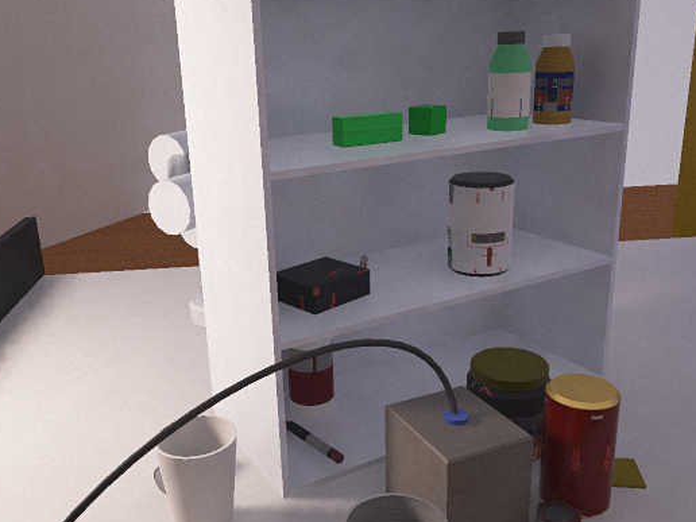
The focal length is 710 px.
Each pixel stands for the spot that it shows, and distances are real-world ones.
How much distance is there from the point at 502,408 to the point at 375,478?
0.492ft

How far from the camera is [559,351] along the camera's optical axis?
0.990 m

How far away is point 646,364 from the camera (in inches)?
38.45

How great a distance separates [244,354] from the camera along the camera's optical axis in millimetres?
732

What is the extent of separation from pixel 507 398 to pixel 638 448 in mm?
176

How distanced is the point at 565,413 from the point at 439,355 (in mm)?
363

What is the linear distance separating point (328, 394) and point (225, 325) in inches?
6.45

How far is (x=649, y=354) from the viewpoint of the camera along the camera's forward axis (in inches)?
39.69

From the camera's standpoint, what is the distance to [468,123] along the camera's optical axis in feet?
2.905

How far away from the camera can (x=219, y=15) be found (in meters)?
0.629

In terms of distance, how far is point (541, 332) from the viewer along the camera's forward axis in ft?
3.322

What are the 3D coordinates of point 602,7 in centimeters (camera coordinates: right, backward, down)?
(29.2, -83.2, -29.2)

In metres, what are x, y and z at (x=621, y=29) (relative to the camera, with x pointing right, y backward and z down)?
(0.308, -0.816, -0.262)

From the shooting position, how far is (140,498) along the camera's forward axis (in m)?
0.716

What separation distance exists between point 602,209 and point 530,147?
139mm

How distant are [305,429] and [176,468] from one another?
0.214 m

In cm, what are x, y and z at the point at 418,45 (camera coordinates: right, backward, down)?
(8.7, -88.7, -26.7)

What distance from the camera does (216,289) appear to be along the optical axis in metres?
0.772
